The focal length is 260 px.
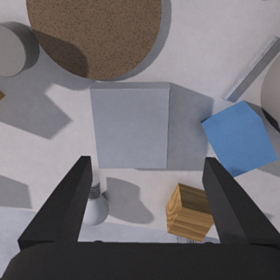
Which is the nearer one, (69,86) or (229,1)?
(229,1)

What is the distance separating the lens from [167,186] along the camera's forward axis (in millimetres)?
264

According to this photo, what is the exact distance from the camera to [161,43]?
0.652ft

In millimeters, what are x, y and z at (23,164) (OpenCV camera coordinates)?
(-117, 24, 256)

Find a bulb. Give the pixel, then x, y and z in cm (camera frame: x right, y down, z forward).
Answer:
[96, 205], at (-4.3, 6.3, 24.6)

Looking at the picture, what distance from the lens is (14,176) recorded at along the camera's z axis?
26.4cm

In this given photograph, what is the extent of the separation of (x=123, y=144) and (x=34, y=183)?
117 mm

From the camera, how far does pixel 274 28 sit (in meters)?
0.19

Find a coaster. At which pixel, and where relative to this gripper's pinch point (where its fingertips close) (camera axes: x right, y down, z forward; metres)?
(96, 33), offset (-0.038, -0.097, 0.045)

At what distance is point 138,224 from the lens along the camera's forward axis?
291mm

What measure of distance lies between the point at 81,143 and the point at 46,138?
33mm

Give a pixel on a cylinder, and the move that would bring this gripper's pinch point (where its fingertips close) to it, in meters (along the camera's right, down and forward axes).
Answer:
(6,48), offset (-0.098, -0.081, 0.031)

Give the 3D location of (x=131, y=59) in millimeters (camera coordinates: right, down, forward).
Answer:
(-7, -64, 201)

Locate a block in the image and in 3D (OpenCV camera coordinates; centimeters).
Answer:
(239, 138), at (7.4, -0.1, 19.1)

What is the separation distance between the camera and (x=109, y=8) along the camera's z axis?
18.5 centimetres

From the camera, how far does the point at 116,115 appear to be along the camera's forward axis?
206 mm

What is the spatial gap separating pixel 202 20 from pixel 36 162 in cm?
19.7

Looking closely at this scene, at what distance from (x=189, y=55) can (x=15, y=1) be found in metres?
0.14

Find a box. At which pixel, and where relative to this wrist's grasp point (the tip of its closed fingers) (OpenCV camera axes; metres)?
(131,123), offset (-0.012, -0.030, 0.061)

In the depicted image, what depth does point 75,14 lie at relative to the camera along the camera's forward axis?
18.7cm
